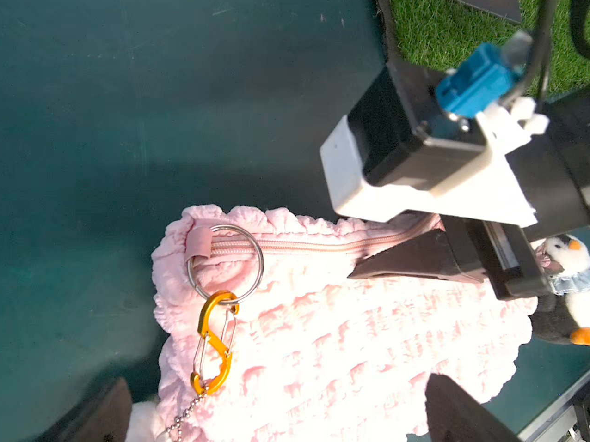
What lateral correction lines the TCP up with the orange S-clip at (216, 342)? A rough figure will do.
Left: 3 centimetres.
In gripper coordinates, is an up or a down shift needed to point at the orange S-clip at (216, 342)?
Down.
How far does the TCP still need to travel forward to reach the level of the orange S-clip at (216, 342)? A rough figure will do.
5 centimetres.
